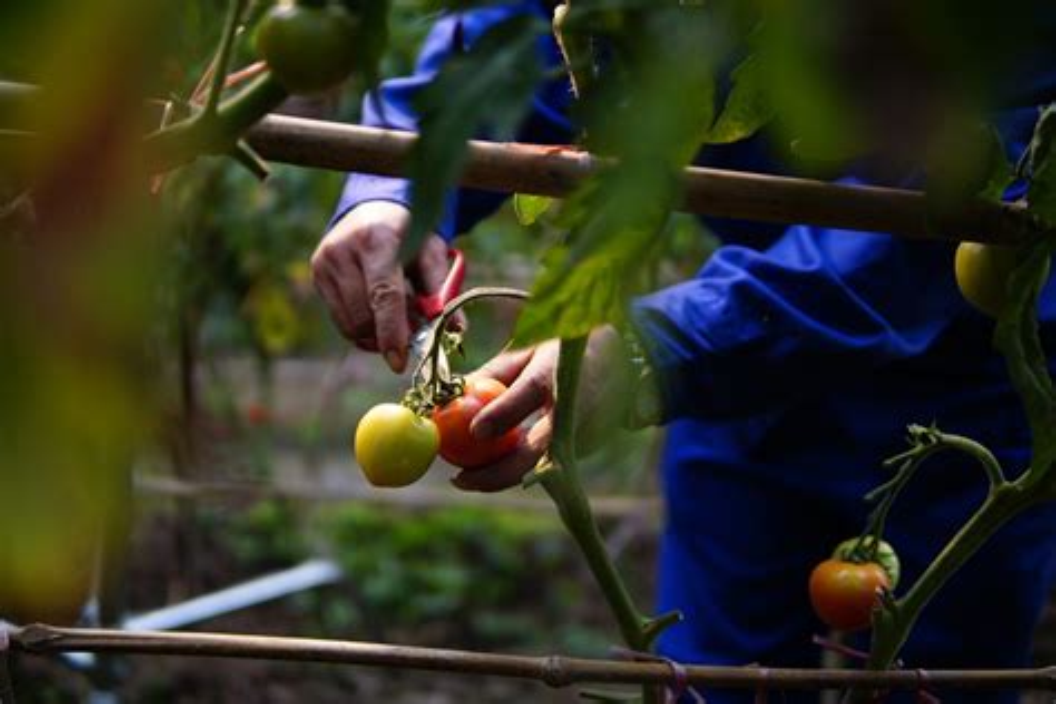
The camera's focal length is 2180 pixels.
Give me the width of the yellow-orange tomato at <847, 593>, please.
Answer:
0.06 m
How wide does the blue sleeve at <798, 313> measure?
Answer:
0.13 m
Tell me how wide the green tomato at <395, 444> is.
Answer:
0.05 m
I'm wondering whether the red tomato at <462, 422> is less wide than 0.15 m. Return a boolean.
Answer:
True
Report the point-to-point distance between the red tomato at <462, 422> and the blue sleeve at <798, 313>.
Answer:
0.49 m
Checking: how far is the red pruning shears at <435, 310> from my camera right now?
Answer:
1.76 m
